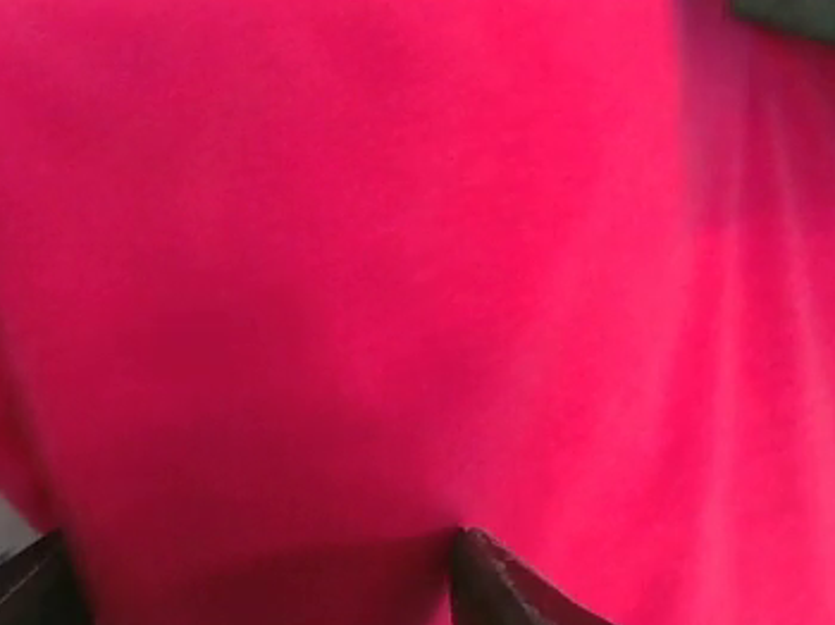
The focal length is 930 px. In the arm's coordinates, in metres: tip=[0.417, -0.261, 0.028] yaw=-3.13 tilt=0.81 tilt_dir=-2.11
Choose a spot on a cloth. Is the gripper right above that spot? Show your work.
Cloth: pixel (227, 263)
Spot straight below the gripper: (269, 545)
Offset right in the image ≈ -0.012 m
Offset up in the image ≈ 0.045 m
Image right, in the arm's axes = (cos(yaw), sin(yaw)) = (cos(-3.13), sin(-3.13)) = (-1.000, -0.012)
Image up, in the arm's axes = (-sin(yaw), cos(yaw)) = (0.012, -1.000)
Move = offset right * image right + offset up * image up = -0.012 * (-1.000, -0.012) + 0.045 * (0.012, -1.000) = (0.013, -0.045) m
Target = tip + move = (0.417, -0.261) + (0.013, -0.045) = (0.430, -0.306) m
Length of the move = sqrt(0.013^2 + (-0.045)^2) = 0.047 m
Lined up (within 0.02 m)? 0.047 >= 0.02, so no
